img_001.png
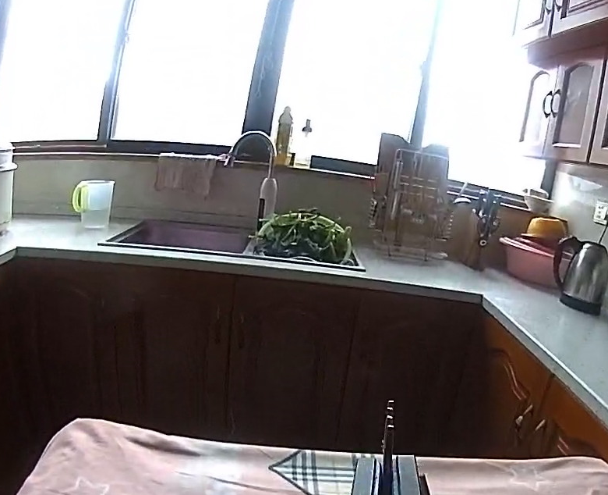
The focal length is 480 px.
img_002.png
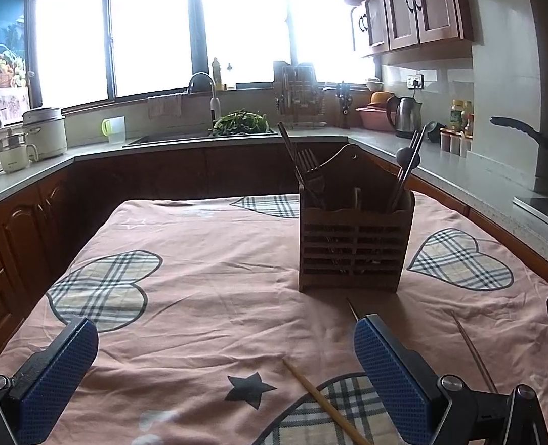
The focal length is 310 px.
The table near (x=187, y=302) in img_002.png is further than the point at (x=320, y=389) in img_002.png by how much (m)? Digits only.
0.12

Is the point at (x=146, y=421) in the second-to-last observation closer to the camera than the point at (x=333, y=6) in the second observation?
Yes.

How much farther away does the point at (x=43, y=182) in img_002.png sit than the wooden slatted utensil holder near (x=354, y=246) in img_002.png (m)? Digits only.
0.72

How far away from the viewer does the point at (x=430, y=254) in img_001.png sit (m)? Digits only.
1.73

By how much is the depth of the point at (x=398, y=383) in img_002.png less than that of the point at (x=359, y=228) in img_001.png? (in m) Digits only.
1.79

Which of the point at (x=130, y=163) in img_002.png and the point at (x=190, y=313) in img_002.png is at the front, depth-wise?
point at (x=190, y=313) in img_002.png

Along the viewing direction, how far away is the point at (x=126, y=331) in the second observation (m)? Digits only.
0.33

